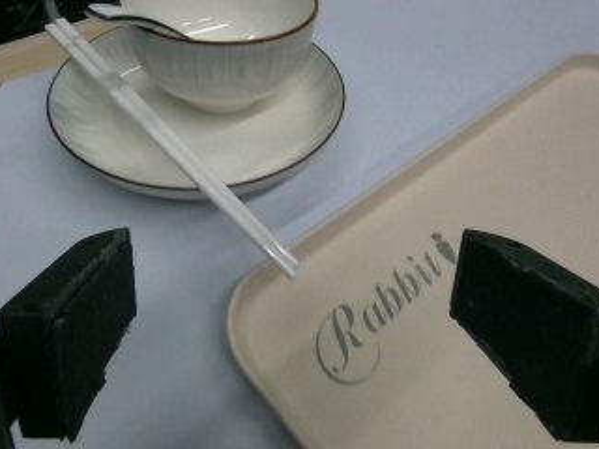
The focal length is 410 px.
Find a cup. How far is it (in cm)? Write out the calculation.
Position in the image: (223, 70)
Opposite edges: (137, 56), (302, 56)
Size in pixels = 302 - 137 = 165 px
Real size ≈ 9.2 cm
Depth = focal length * real size / size in pixels = 410 * 9.2 / 165 = 22.9 cm
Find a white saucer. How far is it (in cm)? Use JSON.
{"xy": [257, 143], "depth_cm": 25.7}
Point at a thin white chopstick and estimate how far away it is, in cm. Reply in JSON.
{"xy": [81, 51], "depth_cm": 25.9}
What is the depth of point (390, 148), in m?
0.271
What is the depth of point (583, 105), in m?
0.301
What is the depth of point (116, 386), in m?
0.177
